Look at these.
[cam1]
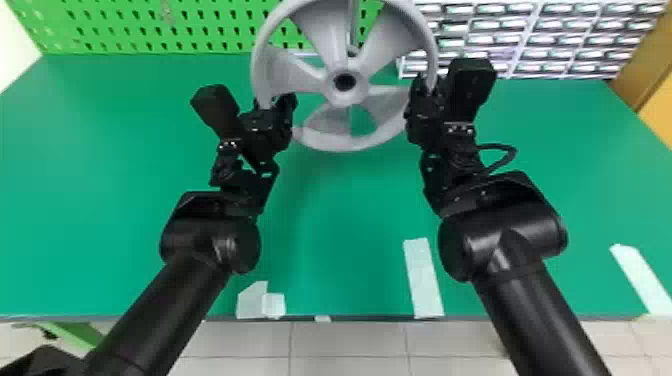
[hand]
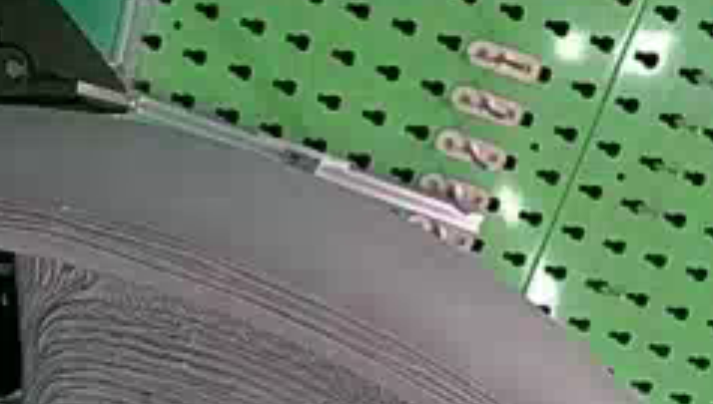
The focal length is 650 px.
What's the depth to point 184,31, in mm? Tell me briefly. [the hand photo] That's 680 millimetres.
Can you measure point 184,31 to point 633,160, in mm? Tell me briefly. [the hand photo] That's roughly 497 millimetres.
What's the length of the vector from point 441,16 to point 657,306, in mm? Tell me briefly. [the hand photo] My estimate is 406 millimetres.
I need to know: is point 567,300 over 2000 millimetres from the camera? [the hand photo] No
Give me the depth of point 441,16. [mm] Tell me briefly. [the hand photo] Its depth is about 655 millimetres.
